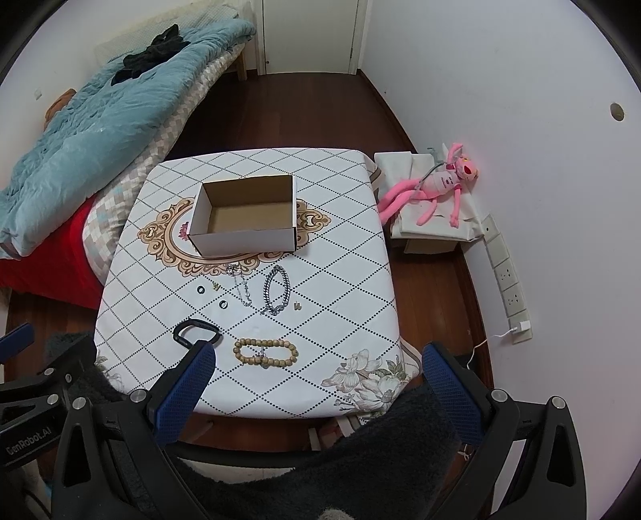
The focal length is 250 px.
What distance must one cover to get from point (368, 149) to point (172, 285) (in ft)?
4.153

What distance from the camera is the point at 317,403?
0.329 metres

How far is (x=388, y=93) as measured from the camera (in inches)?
52.88

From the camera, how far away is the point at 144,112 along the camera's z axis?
1.566ft

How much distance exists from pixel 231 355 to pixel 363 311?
220 millimetres

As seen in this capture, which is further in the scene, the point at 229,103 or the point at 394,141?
the point at 229,103

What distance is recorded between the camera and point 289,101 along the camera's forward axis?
4.879ft

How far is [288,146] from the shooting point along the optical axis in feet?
4.055

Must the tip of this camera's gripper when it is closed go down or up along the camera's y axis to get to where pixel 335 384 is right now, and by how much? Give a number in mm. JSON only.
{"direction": "down", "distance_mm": 131}

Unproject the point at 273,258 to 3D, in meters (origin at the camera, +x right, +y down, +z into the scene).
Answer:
(-0.077, -0.024, 0.427)

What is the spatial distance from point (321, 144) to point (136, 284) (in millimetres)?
1205

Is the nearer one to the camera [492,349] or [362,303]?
[362,303]

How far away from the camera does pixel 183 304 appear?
37.9 cm

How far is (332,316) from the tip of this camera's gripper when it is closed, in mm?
262

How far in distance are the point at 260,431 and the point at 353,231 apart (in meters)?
0.667

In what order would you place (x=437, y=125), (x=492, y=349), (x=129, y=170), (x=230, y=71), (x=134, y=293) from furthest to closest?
(x=230, y=71)
(x=437, y=125)
(x=492, y=349)
(x=129, y=170)
(x=134, y=293)

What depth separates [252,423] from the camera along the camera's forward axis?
0.666 metres

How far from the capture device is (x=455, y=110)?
2.409 feet

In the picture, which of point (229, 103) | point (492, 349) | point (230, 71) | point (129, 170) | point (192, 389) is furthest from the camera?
point (230, 71)

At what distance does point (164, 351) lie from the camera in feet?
1.121

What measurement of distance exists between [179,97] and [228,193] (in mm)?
603

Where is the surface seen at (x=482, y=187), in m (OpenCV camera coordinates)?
(0.589, -0.304, 0.709)

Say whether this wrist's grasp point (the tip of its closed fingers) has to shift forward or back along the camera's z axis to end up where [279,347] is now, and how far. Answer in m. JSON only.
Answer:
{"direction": "forward", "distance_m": 0.234}

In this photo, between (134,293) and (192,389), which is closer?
(192,389)

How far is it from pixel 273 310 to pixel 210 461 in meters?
0.286

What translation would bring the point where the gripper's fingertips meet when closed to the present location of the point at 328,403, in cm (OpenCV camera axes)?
(1.4, 15.9, 20.1)

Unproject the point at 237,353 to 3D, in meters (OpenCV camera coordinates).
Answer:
(-0.123, 0.124, 0.348)
